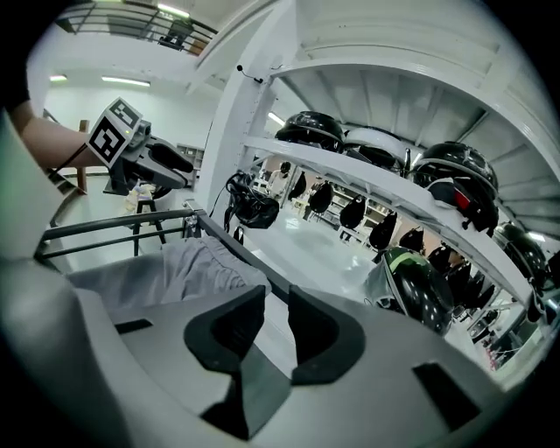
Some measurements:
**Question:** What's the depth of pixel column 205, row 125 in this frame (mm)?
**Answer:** It's roughly 2923 mm from the lens.

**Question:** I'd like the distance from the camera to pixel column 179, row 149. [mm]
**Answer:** Roughly 2733 mm.

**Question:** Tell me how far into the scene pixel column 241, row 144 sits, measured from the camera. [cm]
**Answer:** Around 64.9 cm.

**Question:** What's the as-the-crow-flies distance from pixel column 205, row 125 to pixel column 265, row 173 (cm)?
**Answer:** Roughly 252.4 cm.

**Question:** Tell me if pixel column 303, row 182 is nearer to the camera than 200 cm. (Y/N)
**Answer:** Y

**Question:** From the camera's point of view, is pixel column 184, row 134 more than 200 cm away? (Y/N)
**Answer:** Y

